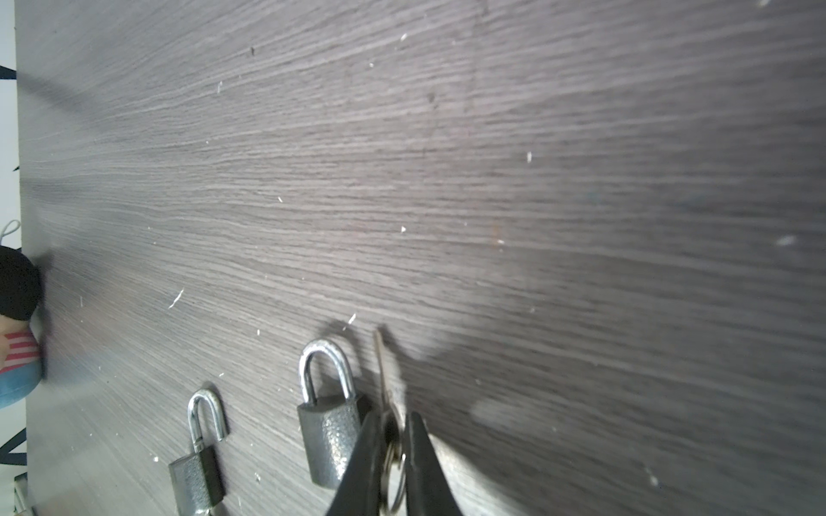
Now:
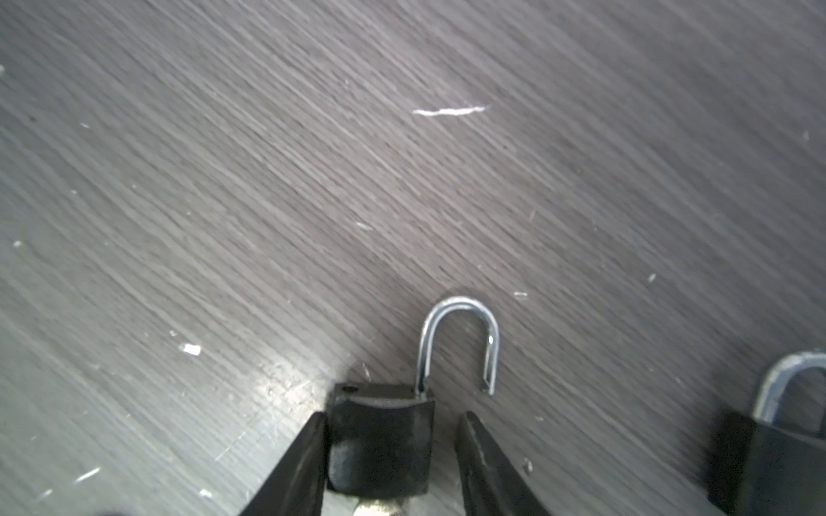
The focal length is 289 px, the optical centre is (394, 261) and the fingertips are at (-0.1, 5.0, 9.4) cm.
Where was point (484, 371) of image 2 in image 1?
[216, 427]
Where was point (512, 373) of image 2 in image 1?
[233, 421]
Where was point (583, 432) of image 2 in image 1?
[268, 445]
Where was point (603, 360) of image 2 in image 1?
[259, 395]
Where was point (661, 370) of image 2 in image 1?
[282, 388]
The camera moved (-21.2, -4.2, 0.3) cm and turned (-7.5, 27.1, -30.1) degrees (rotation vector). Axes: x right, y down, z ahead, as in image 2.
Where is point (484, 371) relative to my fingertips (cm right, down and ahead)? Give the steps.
Same point in image 1: (216, 427)
Lens distortion: small
Without the rotation = (216, 427) rotated by (7.5, -27.1, 30.1) degrees = (-168, 250)
Shift in x = -168 - 484 = -652 px
Pixels from centre = -168 - 394 = -562 px
Depth = (focal length × move right - pixels from centre × move ahead) / shift = (289 × (-21.2) - (-562) × 0.3) / (-652) = (-6126.8 - (-168.6)) / (-652) = -5958.2 / (-652) = 9.1 cm
Right of the camera ≈ 2.9 cm
Down from the camera ≈ 3.3 cm
Offset = (right, down, depth) - fingertips = (2.9, 3.3, 9.1) - (-0.1, 5.0, 9.4) = (3.0, -1.7, -0.3) cm
Between the fingers? maybe
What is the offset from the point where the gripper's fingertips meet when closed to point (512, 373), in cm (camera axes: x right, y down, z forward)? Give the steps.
Same point in image 1: (233, 421)
Lens distortion: small
Without the rotation = (233, 421) rotated by (7.5, -27.1, 30.1) degrees = (-117, 254)
Shift in x = -117 - 512 = -629 px
Pixels from centre = -117 - 394 = -511 px
Depth = (focal length × move right - pixels from centre × move ahead) / shift = (289 × (-21.2) - (-511) × 0.3) / (-629) = (-6126.8 - (-153.3)) / (-629) = -5973.5 / (-629) = 9.5 cm
Right of the camera ≈ 3.9 cm
Down from the camera ≈ 3.5 cm
Offset = (right, down, depth) - fingertips = (3.9, 3.5, 9.5) - (-0.1, 5.0, 9.4) = (4.0, -1.5, 0.1) cm
Between the fingers? maybe
